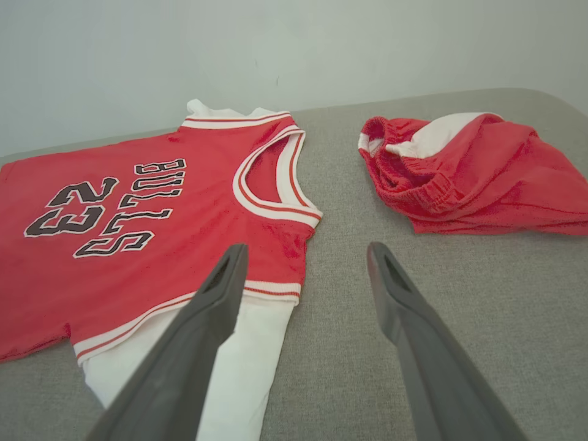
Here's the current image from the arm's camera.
the point at (470, 196) distance from viewpoint: 7.8 inches
the point at (289, 342) depth value: 7.7 inches
the point at (173, 100) distance to camera: 23.8 inches
depth of the point at (129, 199): 12.4 inches
